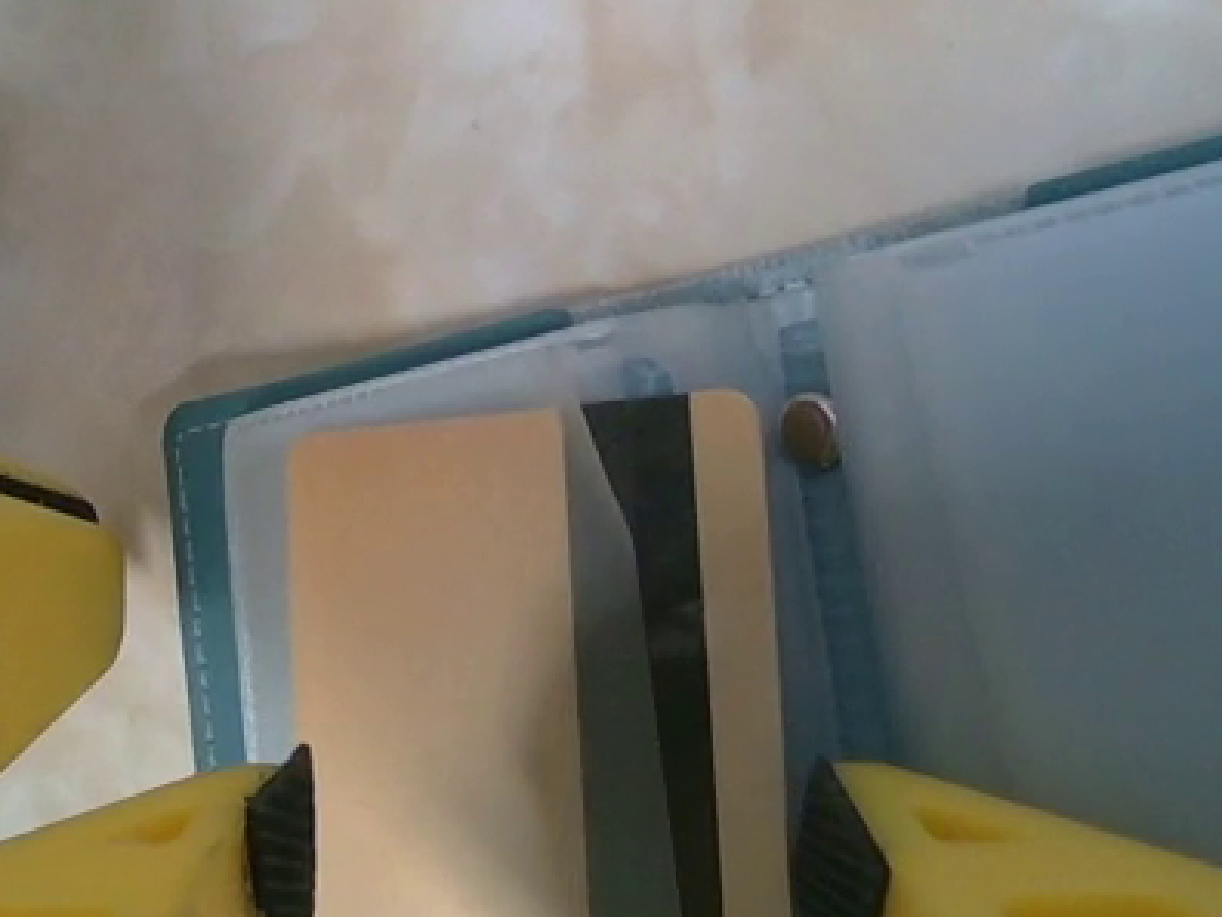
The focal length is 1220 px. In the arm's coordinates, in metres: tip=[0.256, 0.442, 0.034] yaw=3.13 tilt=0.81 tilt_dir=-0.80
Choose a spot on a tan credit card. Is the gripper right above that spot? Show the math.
Tan credit card: pixel (442, 693)
Spot straight below the gripper: (624, 797)
Error right in the image ≈ -0.019 m
Error up in the image ≈ 0.007 m
Image right, in the arm's axes = (cos(yaw), sin(yaw)) = (cos(3.13), sin(3.13)) = (-1.000, 0.012)
Image up, in the arm's axes = (-sin(yaw), cos(yaw)) = (-0.012, -1.000)
Move = error right × image right + error up × image up = -0.019 × (-1.000, 0.012) + 0.007 × (-0.012, -1.000) = (0.019, -0.007) m
Target = tip + move = (0.256, 0.442) + (0.019, -0.007) = (0.275, 0.435) m
Length of the move = √(0.019² + (-0.007)²) = 0.02025 m
Lined up (within 0.02 m)? 0.02025 ≥ 0.02, so no
